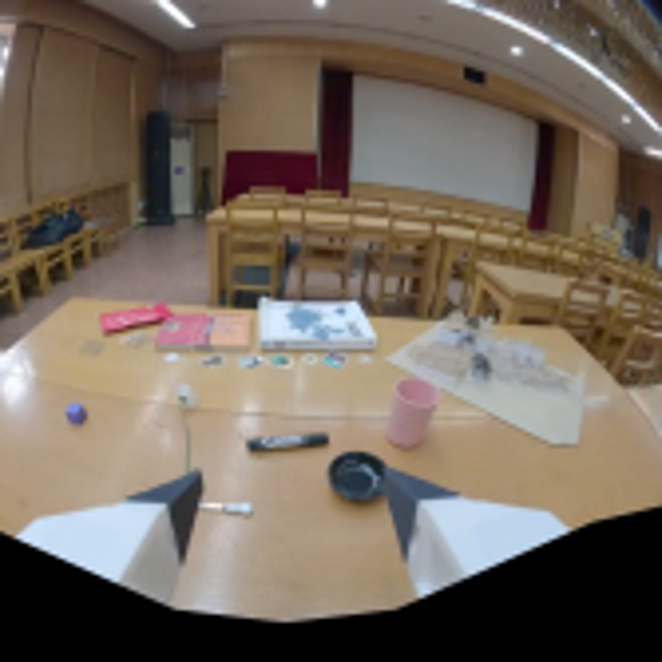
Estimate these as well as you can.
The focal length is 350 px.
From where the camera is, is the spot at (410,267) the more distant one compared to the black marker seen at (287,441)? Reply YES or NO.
YES
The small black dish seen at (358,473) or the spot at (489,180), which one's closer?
the small black dish seen at (358,473)
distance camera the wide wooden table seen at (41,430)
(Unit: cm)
about 45 cm
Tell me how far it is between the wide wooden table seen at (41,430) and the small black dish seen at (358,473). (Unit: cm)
about 57 cm
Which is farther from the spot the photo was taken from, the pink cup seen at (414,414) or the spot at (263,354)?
the spot at (263,354)
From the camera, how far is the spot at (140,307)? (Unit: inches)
about 36 in
